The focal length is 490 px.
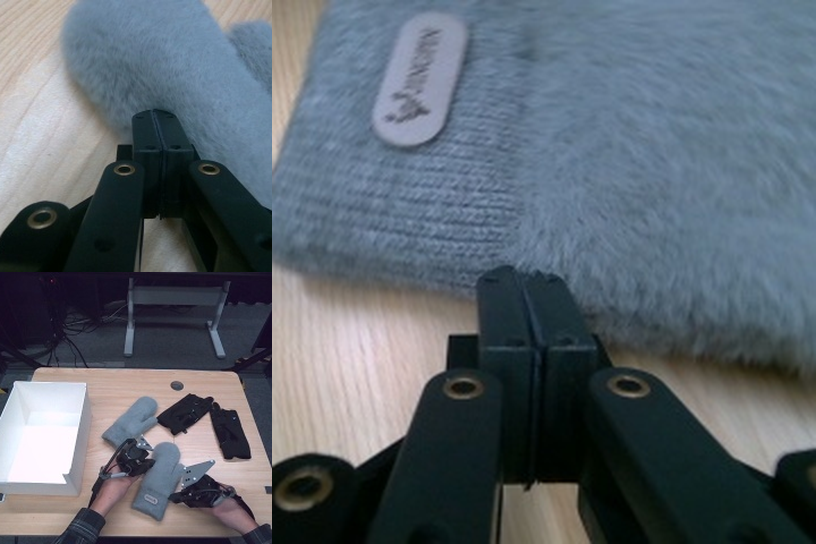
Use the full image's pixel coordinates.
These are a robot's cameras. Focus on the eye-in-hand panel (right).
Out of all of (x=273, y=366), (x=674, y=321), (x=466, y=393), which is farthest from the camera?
(x=273, y=366)

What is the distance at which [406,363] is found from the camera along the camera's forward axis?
106 millimetres

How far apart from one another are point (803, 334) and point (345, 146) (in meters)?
0.109

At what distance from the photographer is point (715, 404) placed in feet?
0.353

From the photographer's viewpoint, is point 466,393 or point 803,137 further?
point 803,137

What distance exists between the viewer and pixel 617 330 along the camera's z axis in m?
0.104

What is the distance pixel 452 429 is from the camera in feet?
0.196

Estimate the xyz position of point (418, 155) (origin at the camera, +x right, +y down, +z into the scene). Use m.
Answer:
(-0.031, -0.029, 0.119)

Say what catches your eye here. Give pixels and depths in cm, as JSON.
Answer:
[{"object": "smooth rubbery label", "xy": [418, 80], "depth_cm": 13.4}]

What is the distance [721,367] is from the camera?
11.3cm

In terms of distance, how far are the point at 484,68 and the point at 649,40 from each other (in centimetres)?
4.8

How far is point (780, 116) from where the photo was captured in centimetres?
12.3

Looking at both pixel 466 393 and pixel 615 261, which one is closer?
pixel 466 393

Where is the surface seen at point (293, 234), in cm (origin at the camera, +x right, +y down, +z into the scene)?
(-5.7, -0.9, 10.5)

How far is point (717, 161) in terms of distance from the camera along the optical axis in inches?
4.63

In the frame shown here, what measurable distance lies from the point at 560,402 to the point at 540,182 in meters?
0.057

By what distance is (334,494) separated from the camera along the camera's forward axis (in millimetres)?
51

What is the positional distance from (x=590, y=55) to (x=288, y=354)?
0.118 metres
